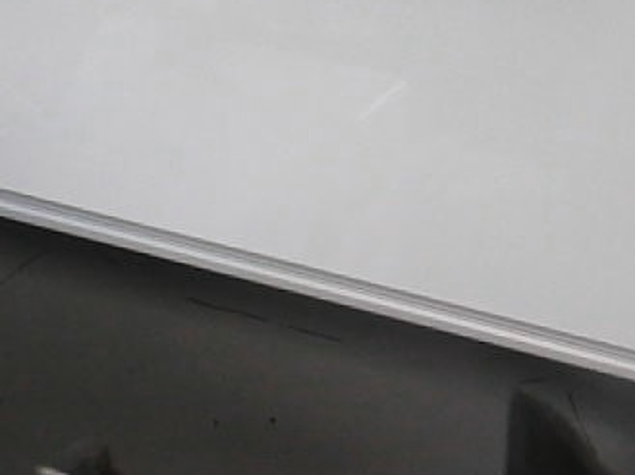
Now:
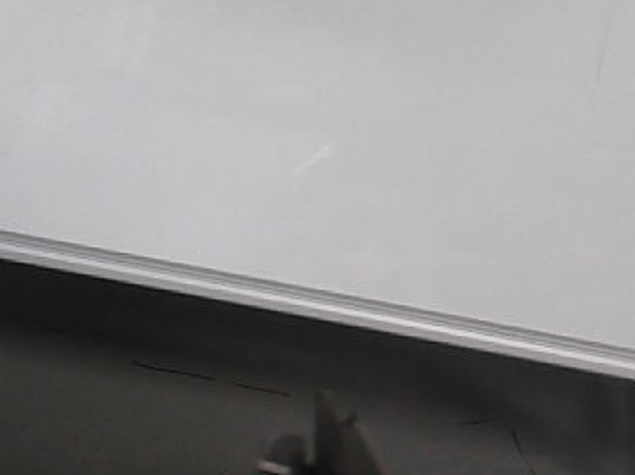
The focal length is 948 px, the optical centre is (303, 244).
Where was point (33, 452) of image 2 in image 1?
[88, 383]
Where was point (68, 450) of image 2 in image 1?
[122, 383]
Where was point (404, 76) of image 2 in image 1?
[506, 78]
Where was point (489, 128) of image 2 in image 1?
[594, 138]
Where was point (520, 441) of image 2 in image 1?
[576, 403]
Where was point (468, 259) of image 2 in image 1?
[557, 270]
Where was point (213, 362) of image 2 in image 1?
[268, 303]
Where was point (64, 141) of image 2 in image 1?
[136, 122]
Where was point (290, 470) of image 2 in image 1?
on the gripper
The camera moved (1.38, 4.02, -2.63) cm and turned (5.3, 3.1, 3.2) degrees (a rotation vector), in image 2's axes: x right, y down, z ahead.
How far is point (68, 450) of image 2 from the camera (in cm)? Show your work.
Match in image 1: (122, 383)
Lens distortion: small
Without the rotation = (122, 383) rotated by (-5.3, -3.1, -3.2) degrees = (75, 488)
Parallax in y = 488 - 450 = 38 px
Pixels from centre = 488 - 244 = 244 px
Depth = (focal length × move down - pixels from centre × move ahead) / parallax = (948 × 4.02 - 244 × (-2.63)) / 38 = (3810.96 - (-641.72)) / 38 = 4452.68 / 38 = 117.2 cm
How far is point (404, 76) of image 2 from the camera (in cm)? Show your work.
Match in image 1: (506, 78)
Lens distortion: small
Without the rotation = (506, 78) rotated by (-5.3, -3.1, -3.2) degrees = (444, 159)
Parallax in y = 159 - 76 = 83 px
Pixels from centre = 159 - 244 = -85 px
Depth = (focal length × move down - pixels from centre × move ahead) / parallax = (948 × 4.02 - (-85) × (-2.63)) / 83 = (3810.96 - 223.55) / 83 = 3587.41 / 83 = 43.2 cm
